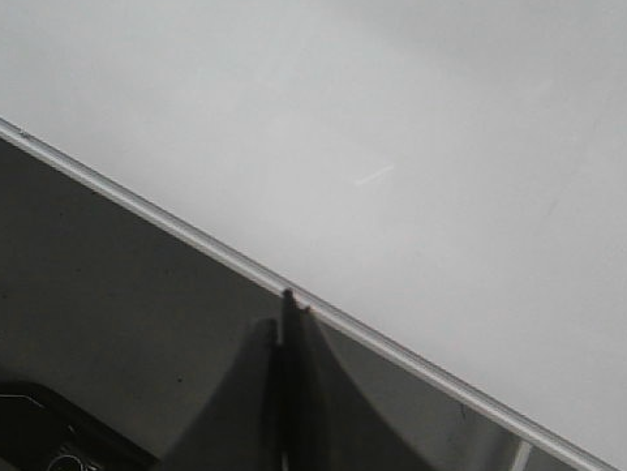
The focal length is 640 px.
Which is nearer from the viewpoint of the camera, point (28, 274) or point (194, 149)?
point (194, 149)

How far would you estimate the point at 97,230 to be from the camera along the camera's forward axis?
1.173 m

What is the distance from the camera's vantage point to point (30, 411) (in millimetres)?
964

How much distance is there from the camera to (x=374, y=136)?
380mm

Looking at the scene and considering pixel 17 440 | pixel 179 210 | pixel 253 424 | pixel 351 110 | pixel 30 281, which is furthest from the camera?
pixel 30 281

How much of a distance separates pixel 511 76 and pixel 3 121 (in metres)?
0.374

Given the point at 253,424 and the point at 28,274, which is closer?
the point at 253,424

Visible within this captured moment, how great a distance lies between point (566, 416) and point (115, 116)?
362 mm

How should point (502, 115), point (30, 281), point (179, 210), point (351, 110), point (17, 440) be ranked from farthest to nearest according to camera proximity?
point (30, 281) → point (17, 440) → point (179, 210) → point (351, 110) → point (502, 115)

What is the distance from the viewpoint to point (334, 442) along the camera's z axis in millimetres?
76

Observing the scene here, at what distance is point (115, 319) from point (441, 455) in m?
0.605

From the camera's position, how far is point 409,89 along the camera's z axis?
35.6 centimetres

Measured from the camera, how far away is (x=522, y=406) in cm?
44.9

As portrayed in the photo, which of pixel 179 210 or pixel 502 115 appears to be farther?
pixel 179 210

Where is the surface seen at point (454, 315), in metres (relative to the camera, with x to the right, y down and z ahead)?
(0.091, 0.051, 0.429)

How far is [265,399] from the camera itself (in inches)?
3.37

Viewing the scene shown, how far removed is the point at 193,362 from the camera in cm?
112.9

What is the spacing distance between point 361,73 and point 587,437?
0.919 ft

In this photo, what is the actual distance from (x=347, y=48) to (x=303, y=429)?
30.3cm

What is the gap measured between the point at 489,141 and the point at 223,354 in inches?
33.88

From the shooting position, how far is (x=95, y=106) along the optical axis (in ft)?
1.452

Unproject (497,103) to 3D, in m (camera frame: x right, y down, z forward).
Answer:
(0.097, -0.070, 0.344)

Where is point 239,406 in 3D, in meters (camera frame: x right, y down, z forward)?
(-0.010, 0.022, 0.084)
